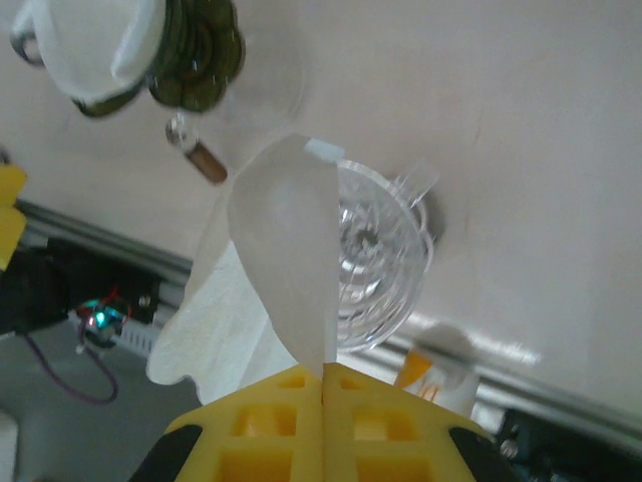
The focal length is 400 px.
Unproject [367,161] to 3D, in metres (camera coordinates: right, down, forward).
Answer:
(0.046, -0.075, 0.373)

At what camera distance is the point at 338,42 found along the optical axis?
0.37m

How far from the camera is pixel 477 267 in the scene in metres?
0.35

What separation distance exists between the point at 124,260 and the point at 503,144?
0.46 metres

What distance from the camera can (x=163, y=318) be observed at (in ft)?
1.64

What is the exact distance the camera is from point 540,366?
1.114 ft

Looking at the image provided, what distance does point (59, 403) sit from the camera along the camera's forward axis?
0.61 meters

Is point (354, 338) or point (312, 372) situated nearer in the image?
point (312, 372)

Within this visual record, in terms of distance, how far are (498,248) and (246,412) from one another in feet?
1.04

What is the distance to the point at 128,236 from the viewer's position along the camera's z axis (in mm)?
505

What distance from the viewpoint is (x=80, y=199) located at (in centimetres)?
53.0

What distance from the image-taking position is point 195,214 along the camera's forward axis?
458 mm

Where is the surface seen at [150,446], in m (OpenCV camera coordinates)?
(-0.232, 0.283, 0.540)

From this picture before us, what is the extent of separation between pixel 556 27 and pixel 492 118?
7.8 centimetres

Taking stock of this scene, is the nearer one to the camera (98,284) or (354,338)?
(354,338)

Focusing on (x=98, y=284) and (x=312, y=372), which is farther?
(x=98, y=284)

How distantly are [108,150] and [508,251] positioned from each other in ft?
1.56

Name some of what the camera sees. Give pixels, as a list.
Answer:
- coffee filter (286, 252)
